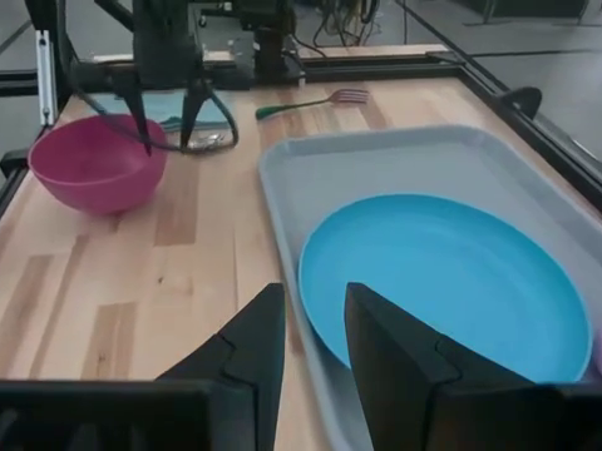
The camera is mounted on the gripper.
The point at column 343, row 115 and the point at column 502, row 191 differ in depth, and the closer of them is the point at column 502, row 191.
In this image, the depth of the point at column 87, row 360 is roughly 34cm.
The vector from the point at column 343, row 115 to the point at column 383, row 144 has a length of 11cm.
The distance from the camera to the point at column 383, row 144 comes out to 60cm.
Of the point at column 159, row 19 and the point at column 369, row 57, the more distant from the viewpoint is the point at column 369, row 57.
In this image, the depth of the point at column 507, row 123 is roughly 68cm.
